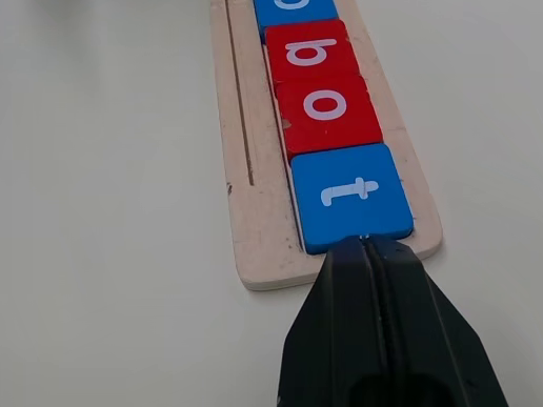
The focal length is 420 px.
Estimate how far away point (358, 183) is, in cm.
13.1
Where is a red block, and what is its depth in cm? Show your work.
Location: (326, 113)
Edges: (282, 122), (371, 104)
Apparent size = √((371 − 282)² + (122 − 104)²) = 91 px
Physical size ≈ 3.2 cm
Depth = focal length × physical size ÷ apparent size = 420 × 3.2 ÷ 91 = 14.8 cm
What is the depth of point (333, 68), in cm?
15.5
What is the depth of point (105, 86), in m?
0.162
